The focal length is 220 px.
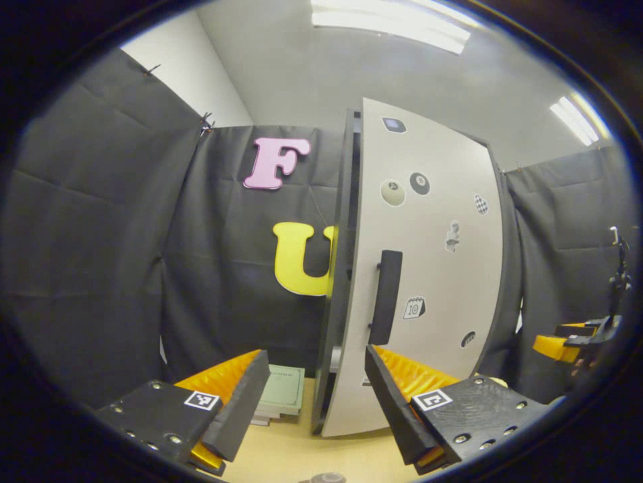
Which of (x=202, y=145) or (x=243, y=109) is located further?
(x=243, y=109)

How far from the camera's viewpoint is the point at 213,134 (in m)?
1.010

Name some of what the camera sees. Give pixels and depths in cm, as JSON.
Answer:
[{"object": "black vertical handle", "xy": [385, 296], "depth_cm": 31.4}]

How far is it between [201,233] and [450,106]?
2411 mm

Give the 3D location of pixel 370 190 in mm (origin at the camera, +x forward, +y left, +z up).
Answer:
(343, -83, 98)

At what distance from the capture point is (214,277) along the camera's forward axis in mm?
837

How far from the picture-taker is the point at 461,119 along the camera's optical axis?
1.509 meters

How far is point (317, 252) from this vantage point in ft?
2.890

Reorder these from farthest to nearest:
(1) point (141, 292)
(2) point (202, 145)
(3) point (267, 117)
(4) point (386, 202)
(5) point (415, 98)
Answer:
1. (3) point (267, 117)
2. (5) point (415, 98)
3. (2) point (202, 145)
4. (1) point (141, 292)
5. (4) point (386, 202)

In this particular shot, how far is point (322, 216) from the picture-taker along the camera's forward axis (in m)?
0.927

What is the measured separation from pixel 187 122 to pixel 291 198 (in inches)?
33.33

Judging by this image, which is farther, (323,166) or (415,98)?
(415,98)

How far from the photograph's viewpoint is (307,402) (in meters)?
0.571

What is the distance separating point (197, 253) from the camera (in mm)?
841

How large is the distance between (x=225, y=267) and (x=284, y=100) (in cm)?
235.1

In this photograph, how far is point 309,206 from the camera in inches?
37.05

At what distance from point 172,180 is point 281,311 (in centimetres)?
88.0

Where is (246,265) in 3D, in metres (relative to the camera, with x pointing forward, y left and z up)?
(0.860, 0.316, -0.117)
